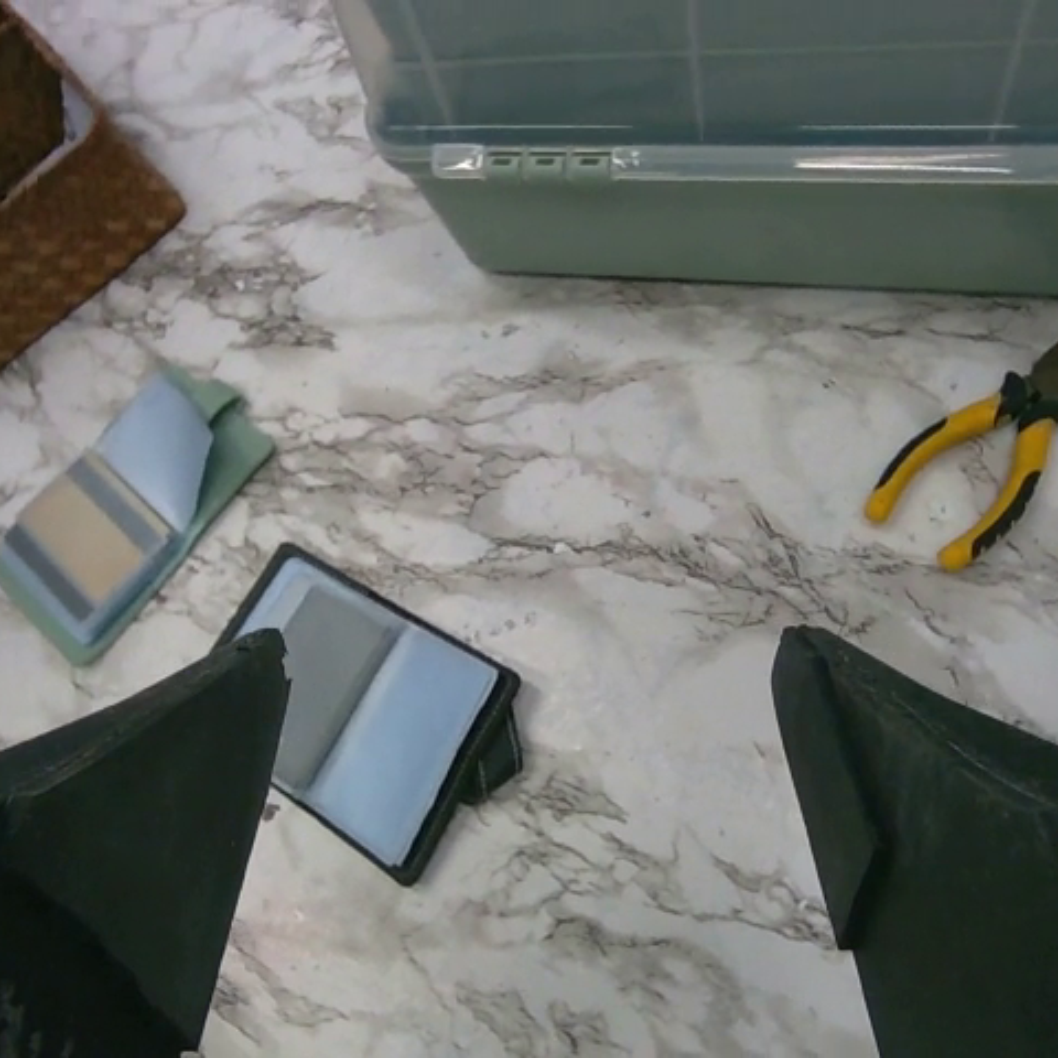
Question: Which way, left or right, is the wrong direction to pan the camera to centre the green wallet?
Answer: Right

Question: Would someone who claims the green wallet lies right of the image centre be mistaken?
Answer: Yes

